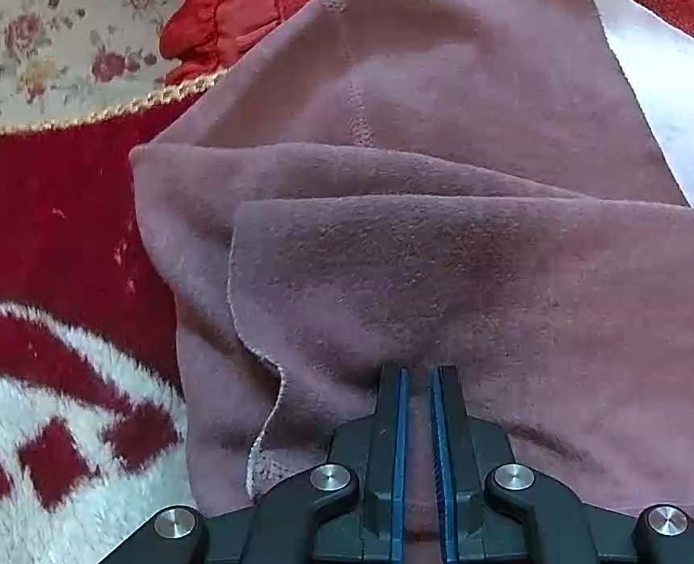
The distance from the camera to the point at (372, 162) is 0.123 m.
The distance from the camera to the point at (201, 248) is 0.127 m.
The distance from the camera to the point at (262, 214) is 0.121 m.
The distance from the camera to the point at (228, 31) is 0.176 m.
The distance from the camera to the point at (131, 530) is 0.113 m.
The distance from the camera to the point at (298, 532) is 0.070 m.
